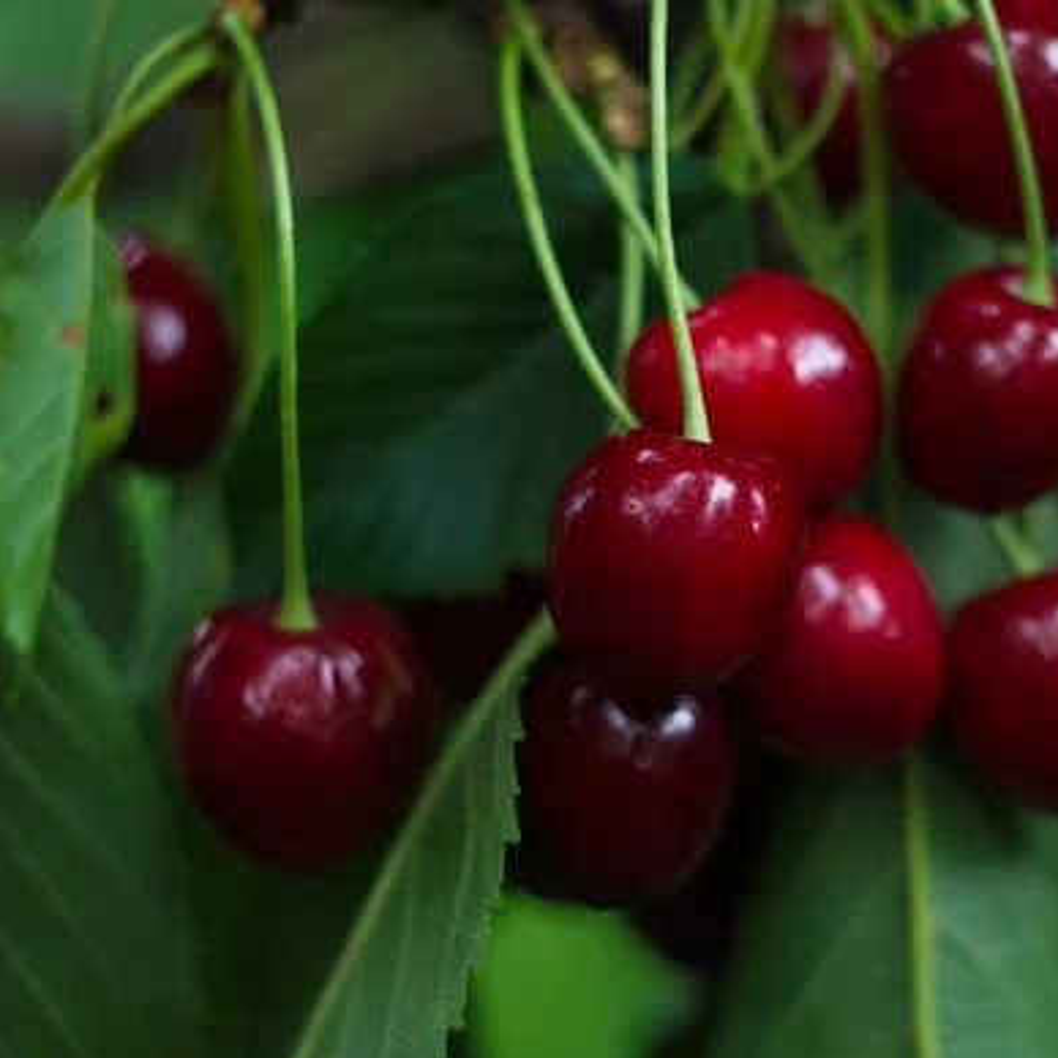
Quick one: depth of the cherry stem @ [543, 230]? Answer in a sentence.
The range from the camera to the cherry stem @ [543, 230] is 263 mm.

how far away is the large green leaf @ [454, 385] from the camera in this shot
Answer in a sentence.
In this image, the depth of the large green leaf @ [454, 385] is roughly 275 mm.

From the camera's point of view, is the spot at pixel [39, 492] more than 100 mm away?
yes

What's the range from the camera to the spot at pixel [963, 309]? Answer in a sentence.
In camera coordinates, the spot at pixel [963, 309] has a depth of 262 mm.

the depth at the spot at pixel [402, 723]? Answer in a sentence.
In camera coordinates, the spot at pixel [402, 723] has a depth of 262 mm.

Give me the depth of the spot at pixel [263, 644]. Answer in a sentence.
The spot at pixel [263, 644] has a depth from the camera of 259 mm.

